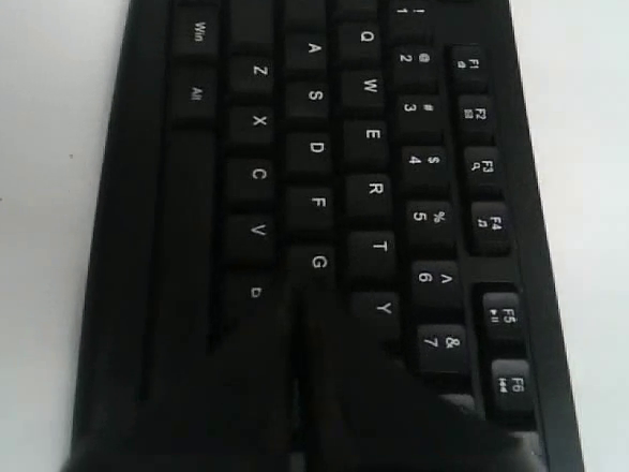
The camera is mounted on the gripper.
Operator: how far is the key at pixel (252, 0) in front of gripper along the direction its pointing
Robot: 10.0cm
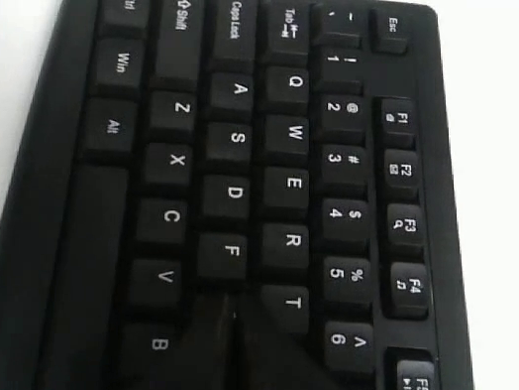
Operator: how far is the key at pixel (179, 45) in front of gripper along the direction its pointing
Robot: 7.6cm
